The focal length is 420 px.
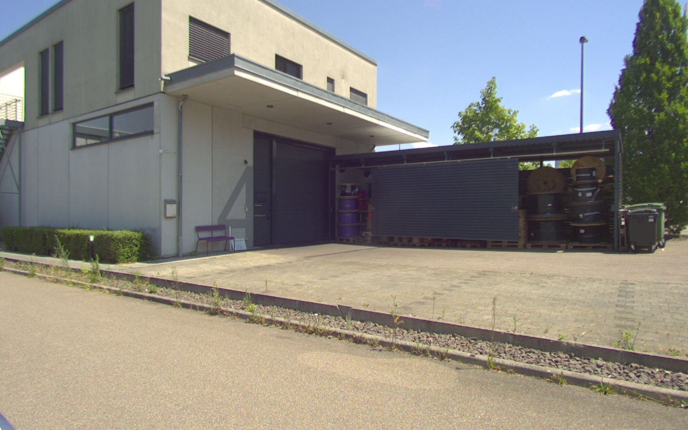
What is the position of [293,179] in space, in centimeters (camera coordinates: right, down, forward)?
(-211, -142, 1750)

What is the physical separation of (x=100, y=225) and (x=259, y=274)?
7.96 meters

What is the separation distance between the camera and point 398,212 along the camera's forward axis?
655 inches

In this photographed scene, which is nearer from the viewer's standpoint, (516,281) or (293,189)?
(516,281)

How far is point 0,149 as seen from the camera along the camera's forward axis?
18824mm

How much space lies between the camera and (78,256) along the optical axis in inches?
482

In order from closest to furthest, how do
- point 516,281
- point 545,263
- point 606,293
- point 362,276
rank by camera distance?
point 606,293
point 516,281
point 362,276
point 545,263

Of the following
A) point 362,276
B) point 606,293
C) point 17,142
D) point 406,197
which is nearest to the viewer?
point 606,293

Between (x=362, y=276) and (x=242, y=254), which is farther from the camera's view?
(x=242, y=254)

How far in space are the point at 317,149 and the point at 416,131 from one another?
4606 mm

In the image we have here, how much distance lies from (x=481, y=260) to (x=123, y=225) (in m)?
10.7

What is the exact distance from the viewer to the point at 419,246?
1647cm

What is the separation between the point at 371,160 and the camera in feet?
60.4

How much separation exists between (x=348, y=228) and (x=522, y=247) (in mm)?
7150

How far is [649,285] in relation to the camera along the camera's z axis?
7.47m

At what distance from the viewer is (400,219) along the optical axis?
16634 millimetres

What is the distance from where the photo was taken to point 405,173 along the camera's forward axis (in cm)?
1648

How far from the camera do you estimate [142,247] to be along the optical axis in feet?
37.8

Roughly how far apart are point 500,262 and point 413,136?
9.50m

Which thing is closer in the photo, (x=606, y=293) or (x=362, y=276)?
(x=606, y=293)

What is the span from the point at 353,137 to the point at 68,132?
11354 millimetres

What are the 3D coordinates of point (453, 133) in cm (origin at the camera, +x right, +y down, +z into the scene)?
(606, -442, 2369)

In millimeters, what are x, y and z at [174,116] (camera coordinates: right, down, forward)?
(-5052, -2858, 12305)
